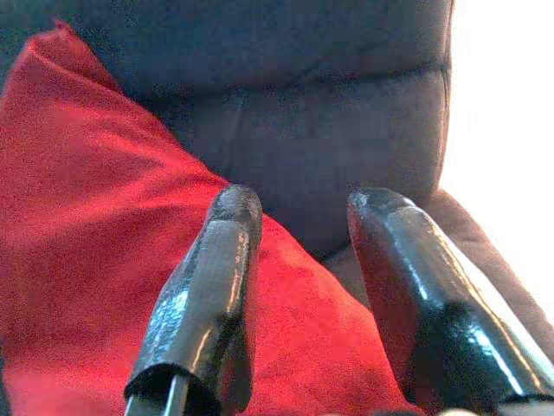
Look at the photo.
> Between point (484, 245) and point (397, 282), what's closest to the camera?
point (397, 282)
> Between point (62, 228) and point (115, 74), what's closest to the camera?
point (62, 228)
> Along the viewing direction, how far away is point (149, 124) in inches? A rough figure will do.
17
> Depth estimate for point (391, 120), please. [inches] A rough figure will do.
17
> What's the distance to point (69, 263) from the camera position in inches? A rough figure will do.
15
